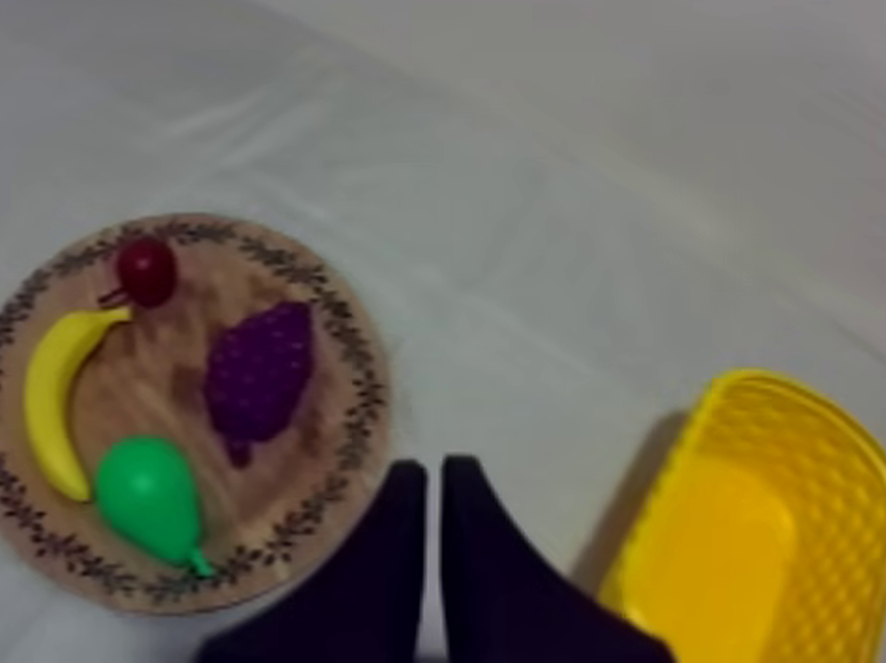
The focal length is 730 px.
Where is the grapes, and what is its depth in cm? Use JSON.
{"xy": [261, 375], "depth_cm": 43.8}
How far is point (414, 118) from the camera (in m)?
0.65
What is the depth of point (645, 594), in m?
0.45
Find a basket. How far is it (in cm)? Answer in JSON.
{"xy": [759, 523], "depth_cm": 49.7}
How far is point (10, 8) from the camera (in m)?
0.65
